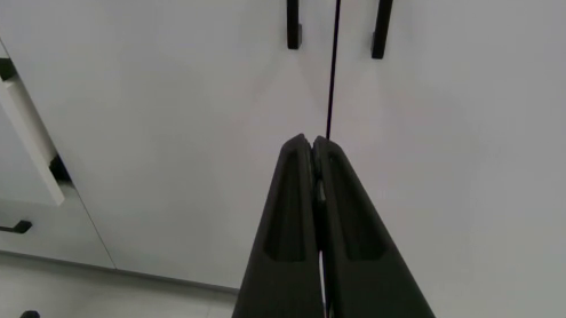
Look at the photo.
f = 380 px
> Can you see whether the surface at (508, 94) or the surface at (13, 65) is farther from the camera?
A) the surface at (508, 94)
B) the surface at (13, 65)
B) the surface at (13, 65)
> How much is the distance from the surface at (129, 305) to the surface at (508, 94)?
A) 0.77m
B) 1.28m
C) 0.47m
A) 0.77m
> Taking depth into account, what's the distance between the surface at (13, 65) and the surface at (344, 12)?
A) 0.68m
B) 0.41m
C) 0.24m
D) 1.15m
B) 0.41m
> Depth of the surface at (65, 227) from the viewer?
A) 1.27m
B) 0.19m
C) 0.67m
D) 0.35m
C) 0.67m
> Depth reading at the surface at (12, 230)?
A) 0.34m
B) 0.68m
B) 0.68m
